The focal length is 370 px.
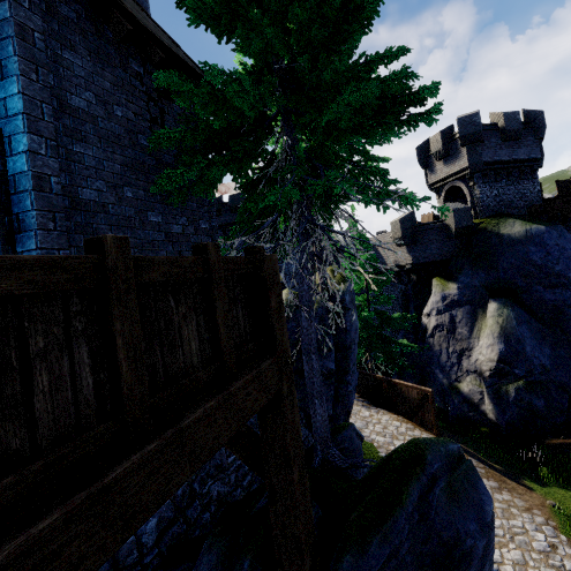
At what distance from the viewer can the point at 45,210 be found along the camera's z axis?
4.82 metres

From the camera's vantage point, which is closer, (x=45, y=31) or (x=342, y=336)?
(x=45, y=31)

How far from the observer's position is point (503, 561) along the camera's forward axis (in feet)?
34.1

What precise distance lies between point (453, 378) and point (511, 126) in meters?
16.6

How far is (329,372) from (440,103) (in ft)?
22.6

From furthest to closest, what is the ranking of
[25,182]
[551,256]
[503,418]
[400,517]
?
[551,256], [503,418], [25,182], [400,517]

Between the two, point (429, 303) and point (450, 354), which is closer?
point (450, 354)

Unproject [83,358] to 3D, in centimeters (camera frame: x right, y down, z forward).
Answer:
(-97, 35, 191)

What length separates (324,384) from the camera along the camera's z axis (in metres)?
9.82

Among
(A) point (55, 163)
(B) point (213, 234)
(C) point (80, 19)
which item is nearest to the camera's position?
(A) point (55, 163)

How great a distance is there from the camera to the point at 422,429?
16.4 meters

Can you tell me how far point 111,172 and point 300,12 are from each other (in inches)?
160

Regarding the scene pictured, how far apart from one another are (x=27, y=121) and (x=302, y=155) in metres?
3.74

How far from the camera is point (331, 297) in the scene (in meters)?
11.2

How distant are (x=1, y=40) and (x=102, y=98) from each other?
1.81m

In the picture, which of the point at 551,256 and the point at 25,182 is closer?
the point at 25,182

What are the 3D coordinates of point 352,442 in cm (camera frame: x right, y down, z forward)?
(122, 277, 672)

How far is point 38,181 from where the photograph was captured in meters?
4.77

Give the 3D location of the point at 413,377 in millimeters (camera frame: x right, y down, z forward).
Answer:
(8171, 5783, 23254)

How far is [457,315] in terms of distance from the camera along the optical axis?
2064 cm

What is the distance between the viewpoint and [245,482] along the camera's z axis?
766 centimetres

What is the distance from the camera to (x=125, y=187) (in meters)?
6.75

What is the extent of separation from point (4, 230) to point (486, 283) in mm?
21773
